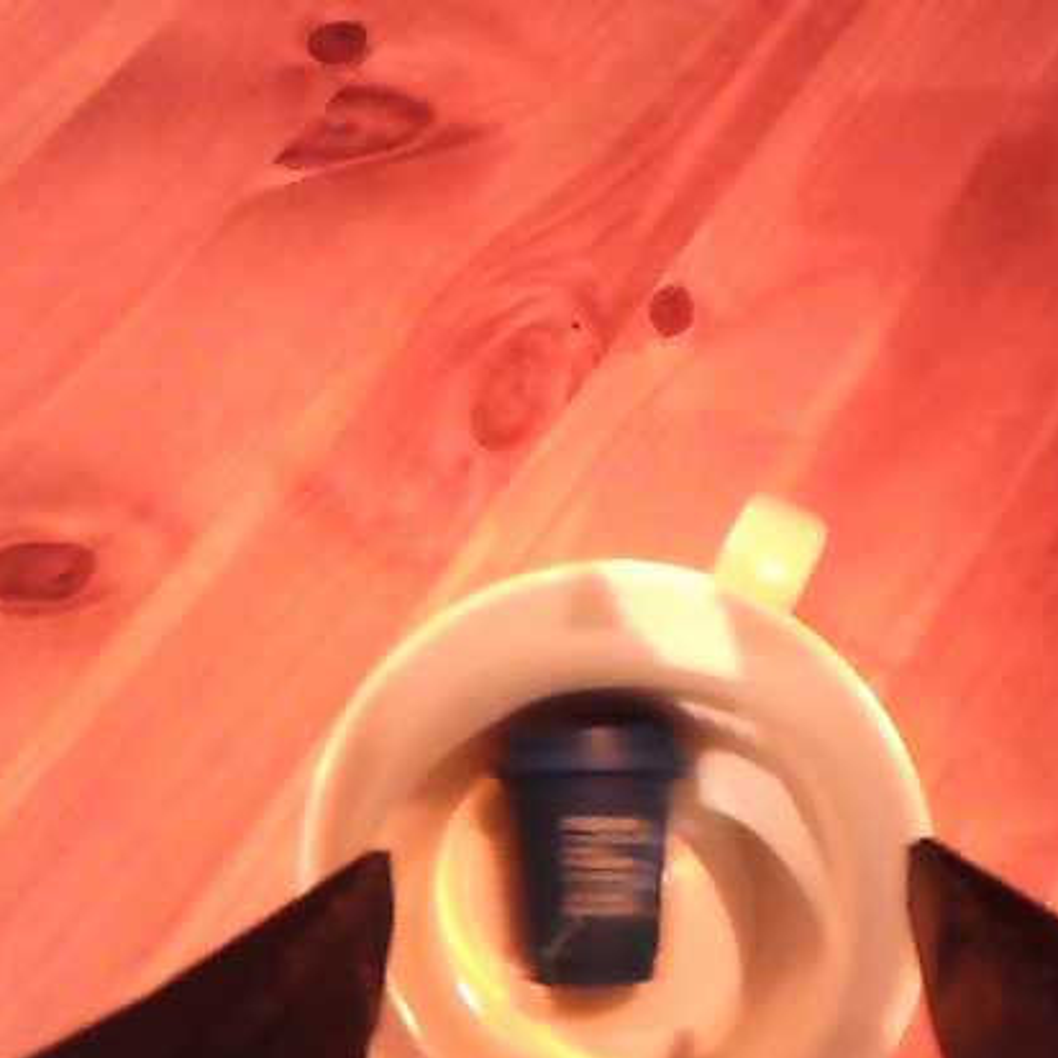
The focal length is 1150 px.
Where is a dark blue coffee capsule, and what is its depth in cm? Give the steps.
Location: (593, 862)
Opposite edges: (510, 846), (666, 838)
Span in the image = √((666 − 510)² + (846 − 838)²) = 156 px
True span ≈ 2.7 cm
Distance = focal length × true span / span in the image = 1150 × 2.7 / 156 = 19.9 cm
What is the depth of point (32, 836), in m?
0.225
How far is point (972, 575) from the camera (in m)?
0.253
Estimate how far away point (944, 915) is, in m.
0.112
